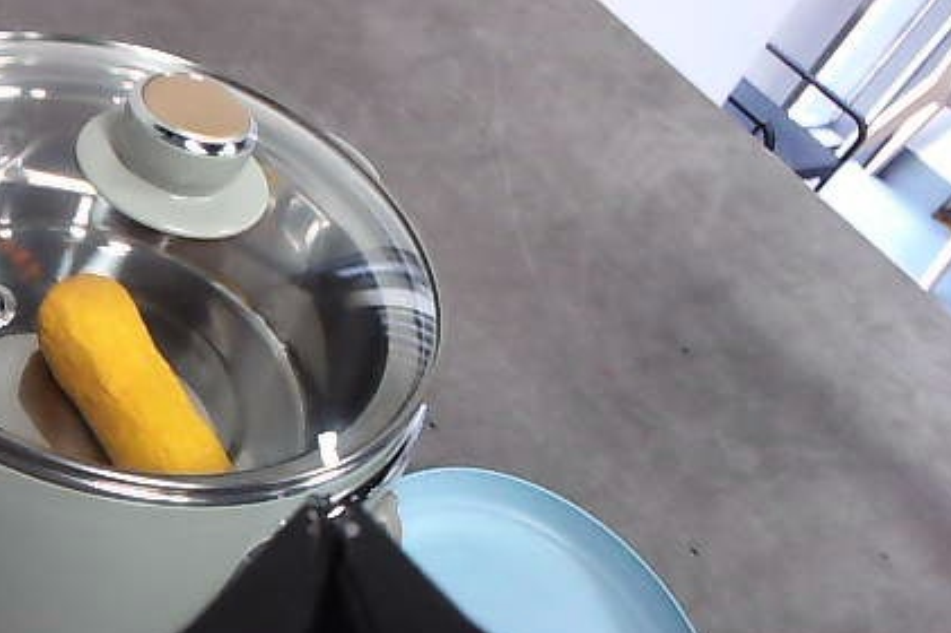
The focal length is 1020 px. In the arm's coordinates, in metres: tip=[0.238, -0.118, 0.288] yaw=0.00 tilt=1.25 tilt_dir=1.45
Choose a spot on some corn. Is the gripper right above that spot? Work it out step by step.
Corn: pixel (129, 376)
Going straight down, the gripper lands: below the image
Error right in the image: about -0.018 m
Error up in the image: about 0.215 m
Image right, in the arm's axes = (cos(yaw), sin(yaw)) = (cos(0.00), sin(0.00)) = (1.000, 0.000)
Image up, in the arm's axes = (-sin(yaw), cos(yaw)) = (0.000, 1.000)
Move = error right * image right + error up * image up = -0.018 * (1.000, 0.000) + 0.215 * (0.000, 1.000) = (-0.018, 0.215) m
Goal = tip + move = (0.238, -0.118) + (-0.018, 0.215) = (0.220, 0.097) m
Distance to move = sqrt((-0.018)^2 + 0.215^2) = 0.216 m
Lined up (within 0.02 m)? 0.216 >= 0.02, so no
